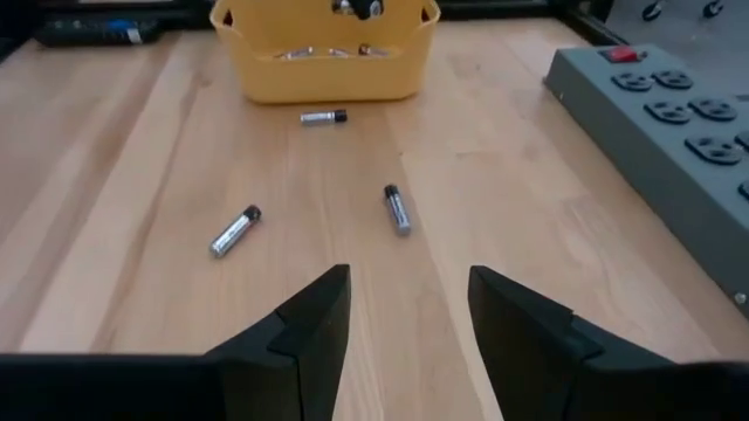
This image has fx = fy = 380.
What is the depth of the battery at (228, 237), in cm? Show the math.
Actual size ~ 4.2 cm
Edges: (212, 254), (257, 208)
Apparent size = sqrt((257 - 212)**2 + (254 - 208)**2) = 64 px
Depth = focal length * actual size / apparent size = 380 * 4.2 / 64 = 24.9 cm
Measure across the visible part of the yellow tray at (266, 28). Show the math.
Actual size ~ 17.3 cm
Edges: (229, 51), (427, 51)
Apparent size = 427 - 229 = 198 px
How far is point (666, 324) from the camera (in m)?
0.216
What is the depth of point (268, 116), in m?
0.359
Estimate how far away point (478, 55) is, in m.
0.462
